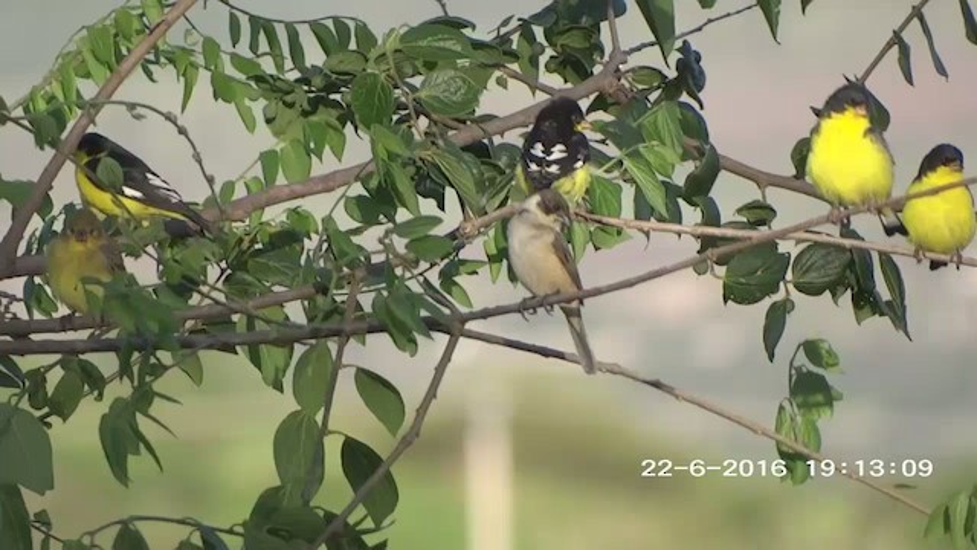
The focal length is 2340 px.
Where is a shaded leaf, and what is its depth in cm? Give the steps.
Location: (359, 475)
Edge pixels: (347, 437), (388, 517)
Span in the image = √((388 − 347)² + (517 − 437)²) = 90 px
True span ≈ 5.2 cm
Distance from the camera = focal length × true span / span in the image = 2340 × 5.2 / 90 = 135.2 cm
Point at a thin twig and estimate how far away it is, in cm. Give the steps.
Location: (695, 402)
Edge pixels: (466, 329), (928, 512)
Span in the image = √((928 − 466)² + (512 − 329)²) = 497 px
True span ≈ 28.6 cm
Distance from the camera = focal length × true span / span in the image = 2340 × 28.6 / 497 = 134.7 cm
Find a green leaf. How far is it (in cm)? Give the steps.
Location: (296, 452)
Edge pixels: (292, 501), (318, 388)
Span in the image = √((318 − 292)² + (501 − 388)²) = 116 px
True span ≈ 6.5 cm
Distance from the camera = focal length × true span / span in the image = 2340 × 6.5 / 116 = 131.1 cm
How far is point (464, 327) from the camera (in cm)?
135.8
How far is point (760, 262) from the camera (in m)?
1.436
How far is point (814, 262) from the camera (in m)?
1.477
